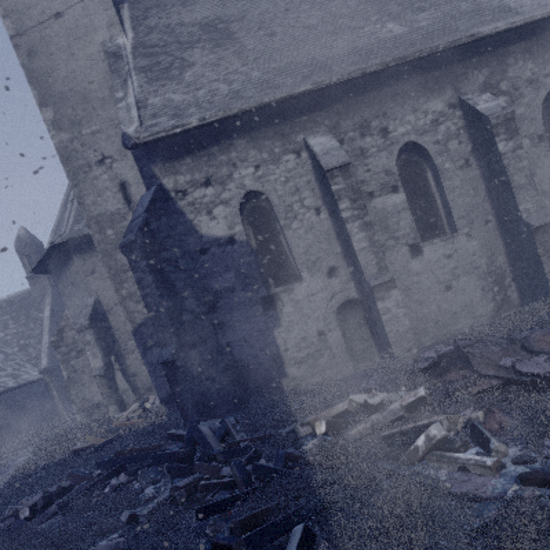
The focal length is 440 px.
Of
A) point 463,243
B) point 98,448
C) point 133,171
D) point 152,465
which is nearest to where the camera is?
point 152,465

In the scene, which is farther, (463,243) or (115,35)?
(115,35)

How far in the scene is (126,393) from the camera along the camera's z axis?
1750 centimetres

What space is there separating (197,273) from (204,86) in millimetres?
4941

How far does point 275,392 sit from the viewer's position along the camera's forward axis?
10.8 m

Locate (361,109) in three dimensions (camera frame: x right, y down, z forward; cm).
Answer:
(232, -420, 1196)

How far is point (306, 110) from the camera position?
39.3 ft

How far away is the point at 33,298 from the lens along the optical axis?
33327 mm

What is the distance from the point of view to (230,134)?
1195 centimetres

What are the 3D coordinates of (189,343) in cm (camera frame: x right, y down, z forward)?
(-200, 171, 1081)

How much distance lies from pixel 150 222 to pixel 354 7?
8.67 meters

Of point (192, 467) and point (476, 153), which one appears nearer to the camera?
point (192, 467)

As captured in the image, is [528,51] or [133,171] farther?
[133,171]

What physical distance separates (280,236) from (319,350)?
322 centimetres

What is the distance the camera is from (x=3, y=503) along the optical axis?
10.9 metres

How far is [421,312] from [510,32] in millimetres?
7789

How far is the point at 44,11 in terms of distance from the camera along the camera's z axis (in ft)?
48.3

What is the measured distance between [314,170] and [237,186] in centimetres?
202

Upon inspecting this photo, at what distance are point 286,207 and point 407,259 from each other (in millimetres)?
3501

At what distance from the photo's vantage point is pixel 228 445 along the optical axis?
7604 millimetres

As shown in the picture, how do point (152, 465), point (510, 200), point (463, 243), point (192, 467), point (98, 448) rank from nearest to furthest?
point (192, 467), point (152, 465), point (510, 200), point (463, 243), point (98, 448)

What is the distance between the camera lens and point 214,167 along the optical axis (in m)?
11.9

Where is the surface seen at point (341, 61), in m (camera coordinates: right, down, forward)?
(1.81, -5.44, 12.24)
